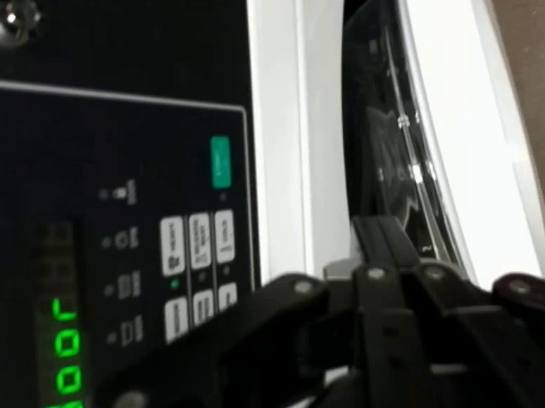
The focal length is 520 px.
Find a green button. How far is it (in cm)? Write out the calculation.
Pixel: (221, 162)
Opposite edges: (220, 136), (220, 189)
Size in pixels = 189 − 136 = 53 px
Actual size ≈ 2.4 cm
Depth = focal length × actual size / size in pixels = 520 × 2.4 / 53 = 23.5 cm
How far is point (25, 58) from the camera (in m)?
0.166
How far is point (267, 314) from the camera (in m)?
0.110
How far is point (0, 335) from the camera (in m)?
0.160
